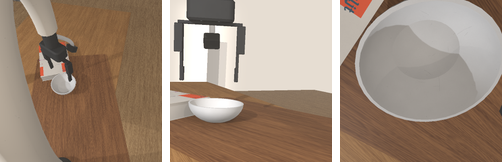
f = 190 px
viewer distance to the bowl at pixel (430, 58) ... 17.4 cm
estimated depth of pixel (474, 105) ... 17.1 cm
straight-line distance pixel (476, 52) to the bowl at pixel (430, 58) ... 4.0 cm
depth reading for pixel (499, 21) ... 16.2 cm
